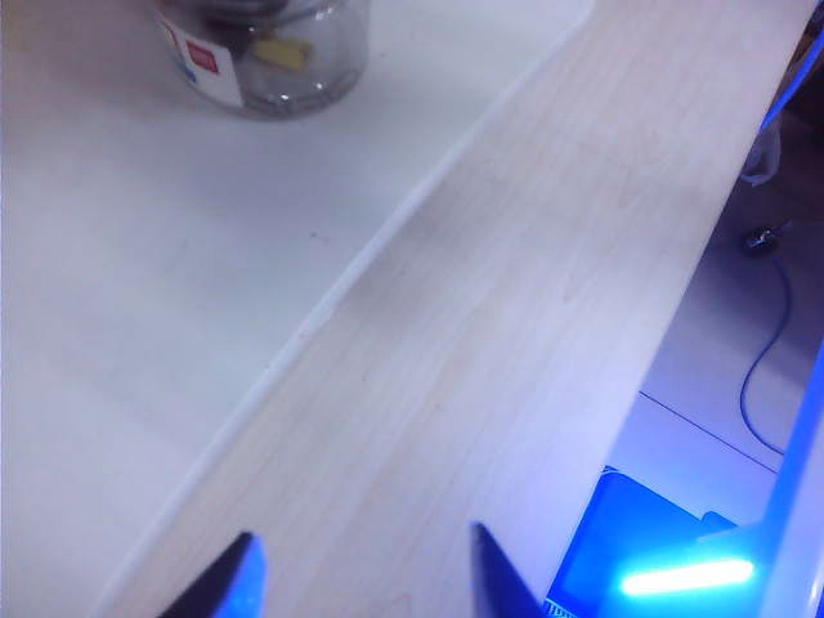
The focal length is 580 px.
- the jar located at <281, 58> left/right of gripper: Left.
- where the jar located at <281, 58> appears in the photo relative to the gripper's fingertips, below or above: Above.
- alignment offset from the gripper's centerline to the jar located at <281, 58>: 5.5 cm left / 5.1 cm up.
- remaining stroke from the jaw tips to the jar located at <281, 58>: 21.4 cm.
